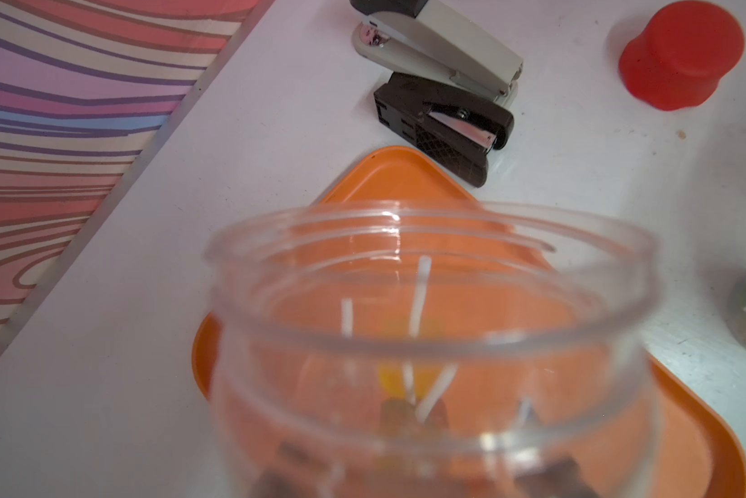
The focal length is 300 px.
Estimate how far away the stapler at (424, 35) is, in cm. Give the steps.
True size ~ 13.3 cm
Edges: (364, 16), (522, 67)
Size in the image = sqrt((522 - 364)**2 + (67 - 16)**2) = 166 px
Distance = focal length * true size / size in the image = 300 * 13.3 / 166 = 24.0 cm
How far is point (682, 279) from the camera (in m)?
0.213
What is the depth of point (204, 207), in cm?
25.9
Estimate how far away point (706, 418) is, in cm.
18.9
